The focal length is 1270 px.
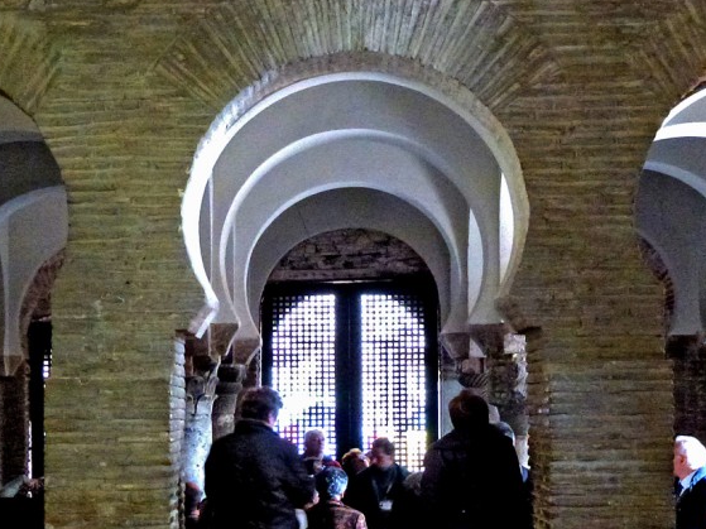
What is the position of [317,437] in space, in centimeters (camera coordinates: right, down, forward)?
(-26, 127, 931)

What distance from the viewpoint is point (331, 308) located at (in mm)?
16085

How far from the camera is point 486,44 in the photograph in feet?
20.3

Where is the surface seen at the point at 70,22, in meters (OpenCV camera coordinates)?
(-1.38, -1.18, 6.20)

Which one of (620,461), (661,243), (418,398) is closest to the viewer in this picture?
(620,461)

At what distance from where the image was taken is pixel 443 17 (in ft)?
20.3

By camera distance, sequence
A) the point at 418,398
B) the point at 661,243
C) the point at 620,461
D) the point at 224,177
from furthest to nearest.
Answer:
1. the point at 418,398
2. the point at 661,243
3. the point at 224,177
4. the point at 620,461

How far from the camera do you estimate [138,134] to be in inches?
244

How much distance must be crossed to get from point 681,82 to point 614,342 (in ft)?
4.31

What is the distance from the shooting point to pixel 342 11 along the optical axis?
20.3ft

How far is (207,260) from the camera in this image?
28.5 feet

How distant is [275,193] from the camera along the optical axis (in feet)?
40.2

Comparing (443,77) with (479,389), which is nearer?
(443,77)

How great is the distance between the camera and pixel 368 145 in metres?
12.3

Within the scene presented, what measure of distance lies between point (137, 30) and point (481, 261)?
5.26m

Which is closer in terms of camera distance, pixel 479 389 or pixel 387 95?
pixel 387 95

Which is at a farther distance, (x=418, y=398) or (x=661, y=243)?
(x=418, y=398)

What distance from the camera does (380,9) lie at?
244 inches

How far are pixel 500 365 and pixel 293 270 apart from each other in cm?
633

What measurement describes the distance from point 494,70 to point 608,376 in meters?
1.59

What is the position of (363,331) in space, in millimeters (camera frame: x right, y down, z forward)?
(129, 845, 16000)

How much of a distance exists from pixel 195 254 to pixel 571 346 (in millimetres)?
1906

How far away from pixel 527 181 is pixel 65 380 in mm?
2415
